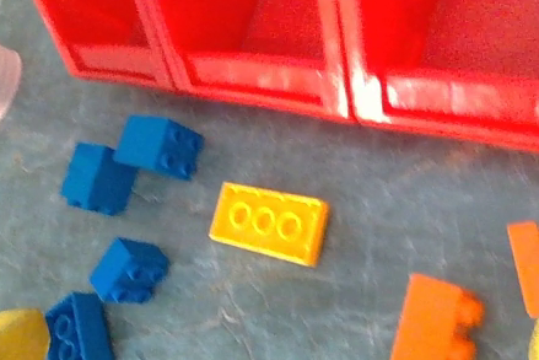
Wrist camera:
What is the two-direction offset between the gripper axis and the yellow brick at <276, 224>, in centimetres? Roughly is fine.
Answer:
1 centimetre left; 7 centimetres down
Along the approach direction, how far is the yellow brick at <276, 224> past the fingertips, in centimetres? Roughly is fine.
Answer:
14 centimetres
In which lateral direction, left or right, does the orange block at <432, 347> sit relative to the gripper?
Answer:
right
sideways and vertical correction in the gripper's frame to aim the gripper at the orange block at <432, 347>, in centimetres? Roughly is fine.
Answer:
5 centimetres right; 7 centimetres down
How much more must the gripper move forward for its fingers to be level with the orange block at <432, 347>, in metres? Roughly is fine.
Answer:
0.06 metres
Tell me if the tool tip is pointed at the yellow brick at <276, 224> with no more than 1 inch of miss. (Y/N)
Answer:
N
